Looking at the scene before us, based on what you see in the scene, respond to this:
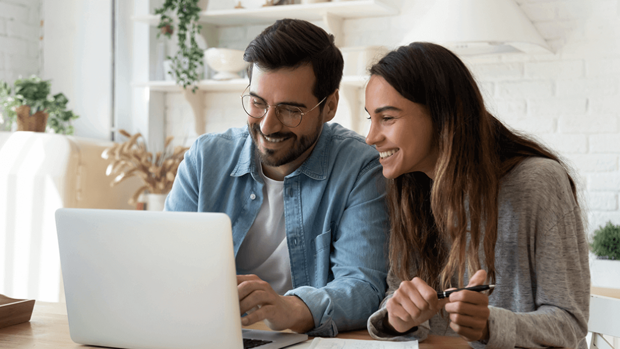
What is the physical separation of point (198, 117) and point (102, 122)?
20.8 inches

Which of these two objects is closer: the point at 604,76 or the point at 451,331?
the point at 451,331

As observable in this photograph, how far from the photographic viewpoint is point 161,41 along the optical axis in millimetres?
3012

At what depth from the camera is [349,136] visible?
1.49 metres

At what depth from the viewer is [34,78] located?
2.58 meters

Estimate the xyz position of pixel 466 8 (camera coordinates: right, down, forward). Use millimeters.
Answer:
(507, -538, 1914)

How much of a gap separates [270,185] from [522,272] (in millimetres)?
630

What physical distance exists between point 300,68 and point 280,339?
0.65 metres

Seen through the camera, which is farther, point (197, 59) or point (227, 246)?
point (197, 59)

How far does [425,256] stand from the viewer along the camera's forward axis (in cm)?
121

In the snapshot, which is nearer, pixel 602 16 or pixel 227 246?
pixel 227 246

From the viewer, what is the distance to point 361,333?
1.11 metres

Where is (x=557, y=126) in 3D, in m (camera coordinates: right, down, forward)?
(1.00, -0.19, 2.39)

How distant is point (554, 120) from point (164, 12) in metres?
1.83

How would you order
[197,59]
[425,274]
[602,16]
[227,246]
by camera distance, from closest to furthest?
[227,246] → [425,274] → [602,16] → [197,59]

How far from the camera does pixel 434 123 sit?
114 cm

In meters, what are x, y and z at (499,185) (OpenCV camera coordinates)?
(0.36, 0.02, 1.12)

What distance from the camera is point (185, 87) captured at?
8.85ft

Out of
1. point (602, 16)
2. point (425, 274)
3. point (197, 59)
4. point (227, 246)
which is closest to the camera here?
point (227, 246)

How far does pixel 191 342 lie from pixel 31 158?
1.86 metres

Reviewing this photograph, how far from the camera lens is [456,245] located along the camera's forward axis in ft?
3.62

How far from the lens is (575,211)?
108 cm

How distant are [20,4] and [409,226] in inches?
99.1
